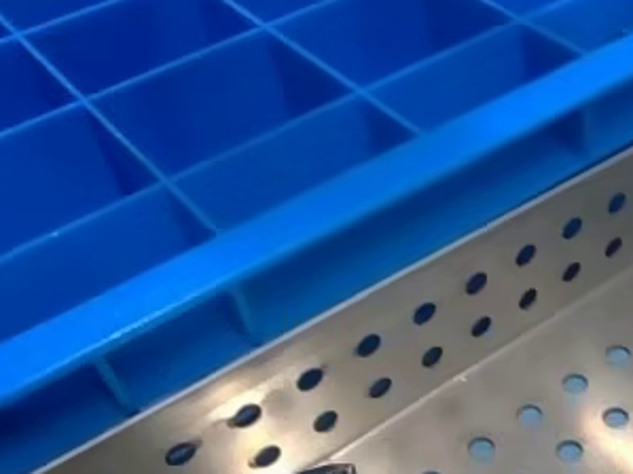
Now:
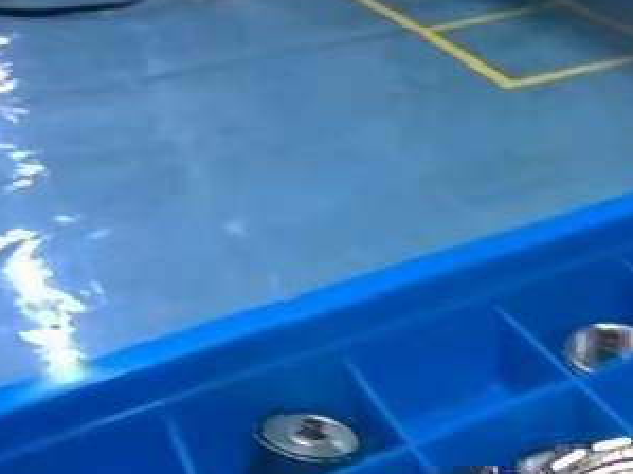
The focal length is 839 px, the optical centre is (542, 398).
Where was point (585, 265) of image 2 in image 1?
out of view
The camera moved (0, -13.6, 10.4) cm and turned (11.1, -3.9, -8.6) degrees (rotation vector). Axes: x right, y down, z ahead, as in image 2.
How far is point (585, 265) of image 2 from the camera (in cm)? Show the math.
Same point in image 1: out of view, so can't triangulate
Depth ≈ 28.8 cm
